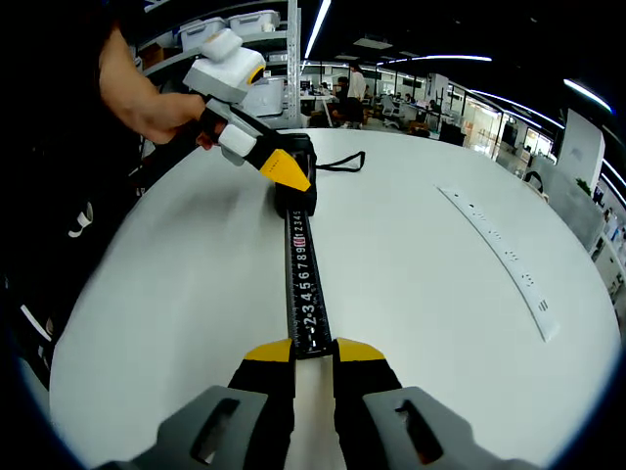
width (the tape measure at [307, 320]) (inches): 1.0
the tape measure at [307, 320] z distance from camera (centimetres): 12.5
